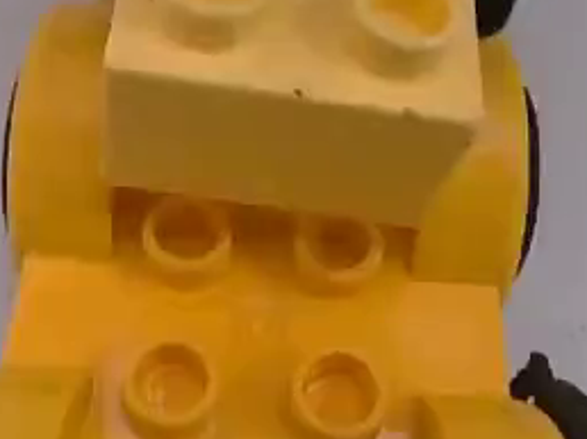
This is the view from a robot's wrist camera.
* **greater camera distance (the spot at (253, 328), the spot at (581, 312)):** spot at (581, 312)
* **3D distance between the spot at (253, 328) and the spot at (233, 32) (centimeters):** 3
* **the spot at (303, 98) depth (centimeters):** 7
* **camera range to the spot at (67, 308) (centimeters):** 9
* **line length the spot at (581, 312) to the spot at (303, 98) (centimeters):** 7
